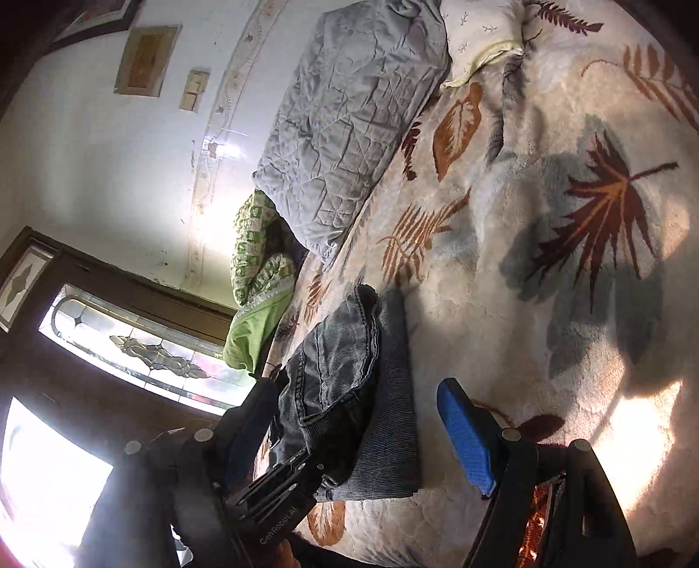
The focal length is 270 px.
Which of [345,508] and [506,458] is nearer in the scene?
[506,458]

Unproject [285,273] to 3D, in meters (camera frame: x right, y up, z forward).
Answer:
(-0.205, 0.103, 0.778)

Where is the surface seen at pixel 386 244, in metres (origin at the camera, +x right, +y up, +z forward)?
(0.045, 0.089, 0.369)

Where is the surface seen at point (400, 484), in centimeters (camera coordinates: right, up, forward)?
(3.2, -12.3, 15.4)

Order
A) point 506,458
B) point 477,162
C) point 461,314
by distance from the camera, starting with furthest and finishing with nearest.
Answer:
point 477,162
point 461,314
point 506,458

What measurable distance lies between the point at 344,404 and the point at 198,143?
1095 mm

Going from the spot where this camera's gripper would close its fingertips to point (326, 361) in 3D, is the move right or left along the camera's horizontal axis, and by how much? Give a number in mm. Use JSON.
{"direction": "left", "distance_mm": 31}

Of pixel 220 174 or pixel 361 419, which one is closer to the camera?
pixel 361 419

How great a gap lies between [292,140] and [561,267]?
600 mm

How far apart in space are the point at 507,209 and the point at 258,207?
73.7 cm

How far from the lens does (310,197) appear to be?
20.29 inches

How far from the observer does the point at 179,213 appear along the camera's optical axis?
1.00 meters

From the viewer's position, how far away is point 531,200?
0.460ft

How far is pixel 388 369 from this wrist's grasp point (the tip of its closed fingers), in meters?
0.09

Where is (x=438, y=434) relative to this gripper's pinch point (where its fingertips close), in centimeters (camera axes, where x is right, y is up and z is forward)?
(5.7, -5.1, 3.4)

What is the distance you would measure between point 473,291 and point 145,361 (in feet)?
4.53

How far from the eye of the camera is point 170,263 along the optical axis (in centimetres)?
123.8

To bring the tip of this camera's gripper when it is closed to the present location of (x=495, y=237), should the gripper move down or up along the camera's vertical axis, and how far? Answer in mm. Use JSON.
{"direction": "up", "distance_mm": 86}

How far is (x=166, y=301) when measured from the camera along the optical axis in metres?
1.20

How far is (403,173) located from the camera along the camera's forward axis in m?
0.39

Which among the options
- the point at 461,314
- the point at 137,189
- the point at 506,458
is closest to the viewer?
the point at 506,458

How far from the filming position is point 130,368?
916 mm

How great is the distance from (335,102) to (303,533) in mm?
736

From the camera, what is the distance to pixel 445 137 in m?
0.30

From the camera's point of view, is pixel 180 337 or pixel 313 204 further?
pixel 180 337

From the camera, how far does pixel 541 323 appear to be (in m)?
0.12

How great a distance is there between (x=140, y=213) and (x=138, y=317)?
0.54 metres
